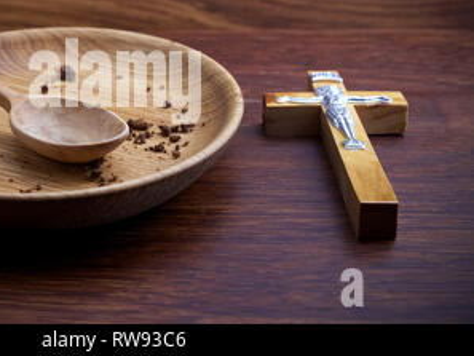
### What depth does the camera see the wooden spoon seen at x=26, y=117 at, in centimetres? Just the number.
60.9

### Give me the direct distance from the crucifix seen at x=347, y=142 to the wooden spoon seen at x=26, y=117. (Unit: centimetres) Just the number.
15.9

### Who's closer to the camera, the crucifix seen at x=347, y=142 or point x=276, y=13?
crucifix seen at x=347, y=142

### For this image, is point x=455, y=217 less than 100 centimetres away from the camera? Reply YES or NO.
YES

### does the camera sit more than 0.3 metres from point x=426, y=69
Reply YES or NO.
YES

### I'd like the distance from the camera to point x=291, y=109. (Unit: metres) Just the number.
0.627

